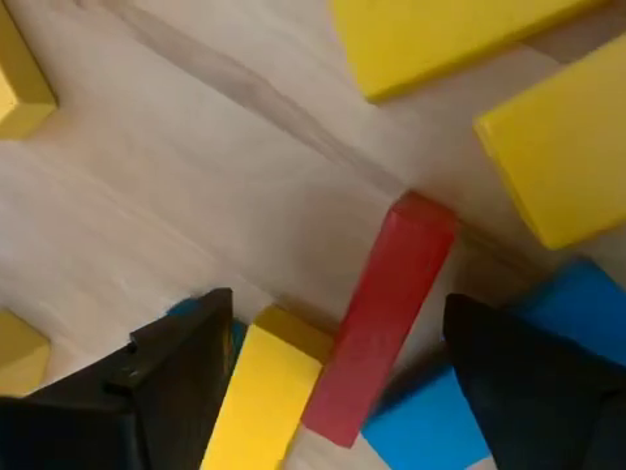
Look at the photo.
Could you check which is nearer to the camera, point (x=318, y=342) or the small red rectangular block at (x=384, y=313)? small red rectangular block at (x=384, y=313)
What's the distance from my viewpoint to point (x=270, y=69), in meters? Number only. 0.12
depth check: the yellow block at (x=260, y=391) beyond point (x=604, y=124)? yes
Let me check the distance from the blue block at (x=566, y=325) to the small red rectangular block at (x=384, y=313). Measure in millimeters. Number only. 41
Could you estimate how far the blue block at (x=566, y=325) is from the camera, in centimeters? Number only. 10
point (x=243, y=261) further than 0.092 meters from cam yes
